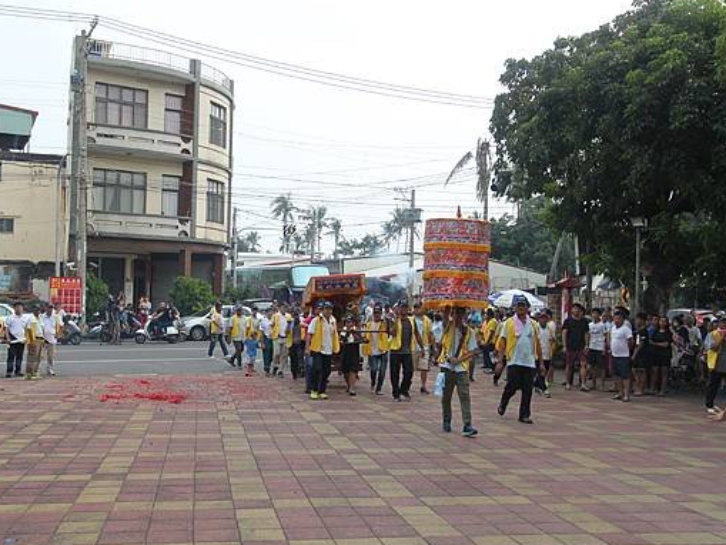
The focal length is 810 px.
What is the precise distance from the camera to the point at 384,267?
49964 mm

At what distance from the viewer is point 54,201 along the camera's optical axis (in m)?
33.2

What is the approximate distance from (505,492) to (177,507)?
2739mm

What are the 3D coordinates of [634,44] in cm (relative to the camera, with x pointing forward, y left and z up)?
(1556, -515, 433)

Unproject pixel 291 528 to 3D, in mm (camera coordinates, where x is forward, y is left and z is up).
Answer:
(5661, 502, -1800)

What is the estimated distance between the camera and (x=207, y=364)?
2011 cm

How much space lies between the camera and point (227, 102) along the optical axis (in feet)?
128

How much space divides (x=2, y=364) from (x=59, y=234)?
15032 mm

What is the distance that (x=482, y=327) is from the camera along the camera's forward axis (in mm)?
18889

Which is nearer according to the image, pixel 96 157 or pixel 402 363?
pixel 402 363

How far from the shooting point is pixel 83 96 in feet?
90.4

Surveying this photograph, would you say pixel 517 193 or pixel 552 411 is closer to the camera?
pixel 552 411

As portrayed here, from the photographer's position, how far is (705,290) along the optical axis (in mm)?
19479

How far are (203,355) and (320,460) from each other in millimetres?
15240

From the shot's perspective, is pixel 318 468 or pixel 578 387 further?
pixel 578 387

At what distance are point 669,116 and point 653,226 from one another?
4.52 meters

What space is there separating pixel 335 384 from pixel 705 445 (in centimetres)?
765

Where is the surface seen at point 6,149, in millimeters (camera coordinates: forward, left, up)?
(34623, 15439, 5342)

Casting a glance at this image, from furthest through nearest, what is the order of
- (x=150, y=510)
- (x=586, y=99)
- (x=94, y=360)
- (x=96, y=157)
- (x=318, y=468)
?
(x=96, y=157), (x=94, y=360), (x=586, y=99), (x=318, y=468), (x=150, y=510)

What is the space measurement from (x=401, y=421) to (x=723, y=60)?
7.19 metres

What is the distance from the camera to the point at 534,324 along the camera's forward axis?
37.1ft

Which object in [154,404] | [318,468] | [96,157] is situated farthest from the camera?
[96,157]

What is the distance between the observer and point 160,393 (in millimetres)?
13446
